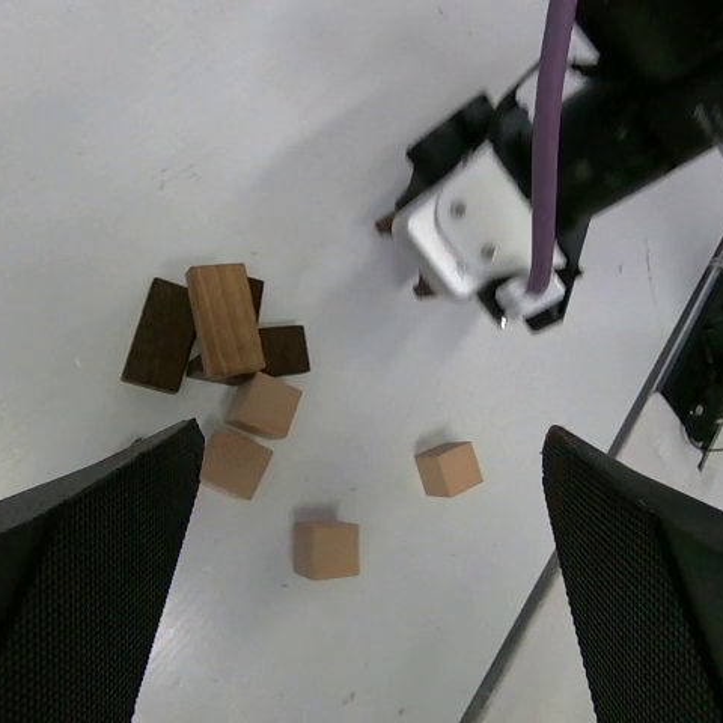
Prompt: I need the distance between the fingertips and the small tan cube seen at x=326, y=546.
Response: 210 mm.

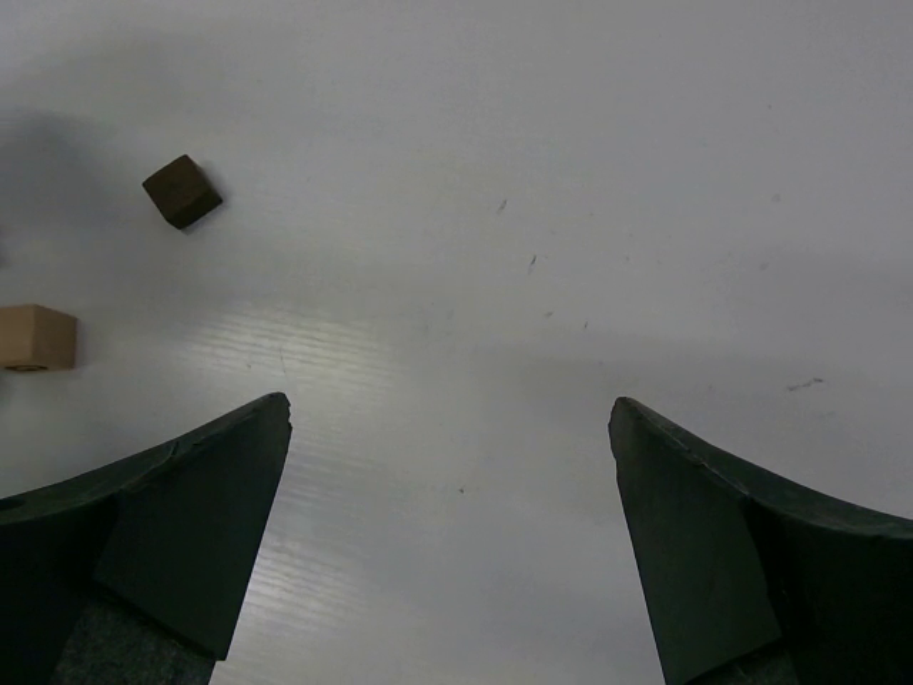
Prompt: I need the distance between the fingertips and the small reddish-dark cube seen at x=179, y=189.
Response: 234 mm.

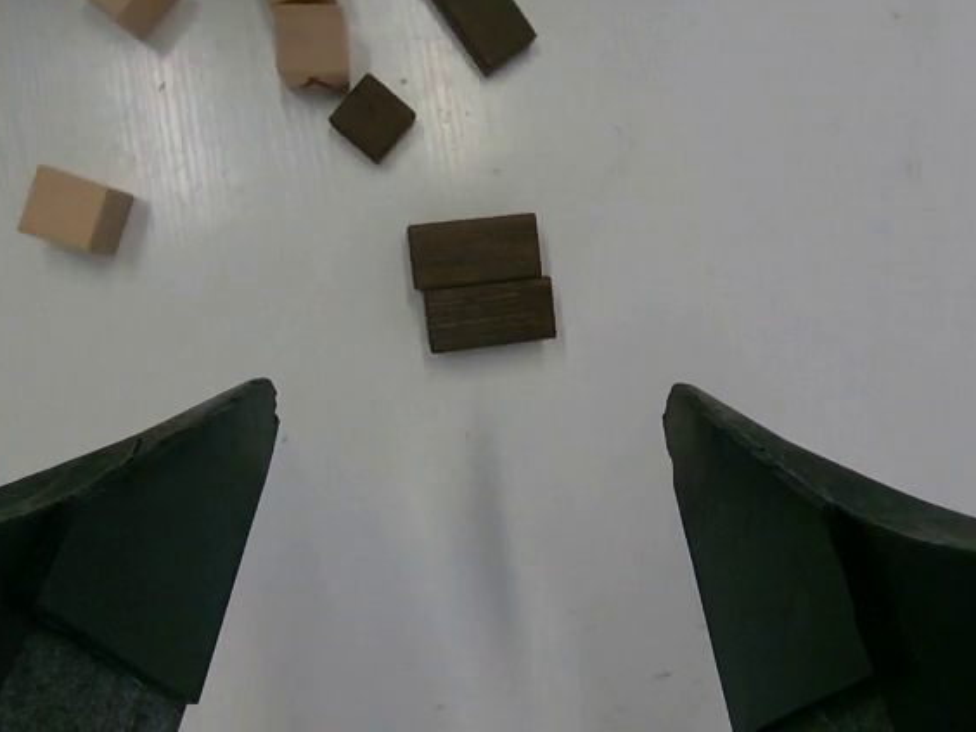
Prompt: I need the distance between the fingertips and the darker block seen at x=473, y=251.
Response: 168 mm.

